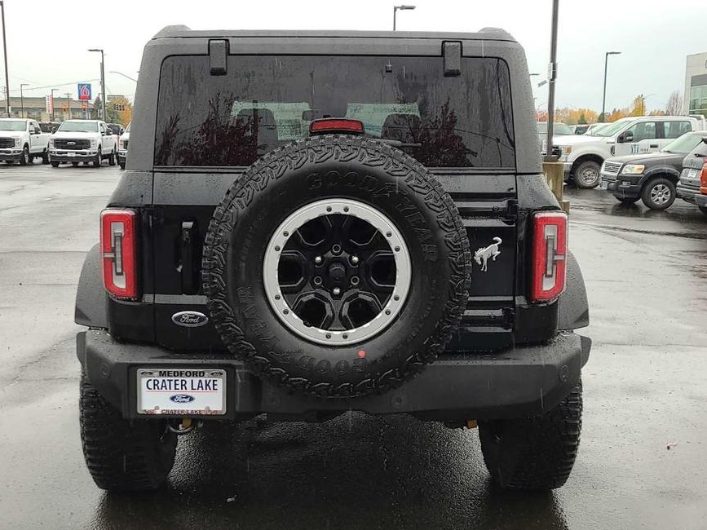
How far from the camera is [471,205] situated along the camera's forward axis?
313 cm

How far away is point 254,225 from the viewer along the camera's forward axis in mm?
2754

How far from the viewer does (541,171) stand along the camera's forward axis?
3.26 m

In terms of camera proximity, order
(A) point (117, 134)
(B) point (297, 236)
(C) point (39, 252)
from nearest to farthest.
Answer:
1. (B) point (297, 236)
2. (C) point (39, 252)
3. (A) point (117, 134)

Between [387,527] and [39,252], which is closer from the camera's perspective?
[387,527]

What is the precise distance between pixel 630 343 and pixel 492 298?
3.75 metres

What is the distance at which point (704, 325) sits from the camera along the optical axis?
23.6 ft

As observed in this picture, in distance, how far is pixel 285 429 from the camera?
4471 mm

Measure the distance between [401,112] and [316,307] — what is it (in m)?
0.92

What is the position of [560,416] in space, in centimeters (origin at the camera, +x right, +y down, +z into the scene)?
(88, 65, 343)

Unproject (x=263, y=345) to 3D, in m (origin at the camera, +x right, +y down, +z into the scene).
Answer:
(-0.31, 0.28, 2.80)

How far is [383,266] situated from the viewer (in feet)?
9.51

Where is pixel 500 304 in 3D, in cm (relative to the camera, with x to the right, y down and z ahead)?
(58, 16, 319)

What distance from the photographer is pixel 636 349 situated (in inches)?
249

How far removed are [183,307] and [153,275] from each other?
0.58 feet

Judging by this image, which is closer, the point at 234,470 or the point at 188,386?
the point at 188,386

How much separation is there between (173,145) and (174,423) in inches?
46.7

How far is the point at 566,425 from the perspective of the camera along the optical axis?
3.43m

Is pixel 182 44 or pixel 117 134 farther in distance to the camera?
pixel 117 134

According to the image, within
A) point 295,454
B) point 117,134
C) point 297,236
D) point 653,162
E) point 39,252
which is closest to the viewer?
point 297,236

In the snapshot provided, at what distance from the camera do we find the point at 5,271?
30.4 feet

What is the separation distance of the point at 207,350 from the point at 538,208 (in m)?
1.41

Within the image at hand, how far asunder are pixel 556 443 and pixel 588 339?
0.47 meters
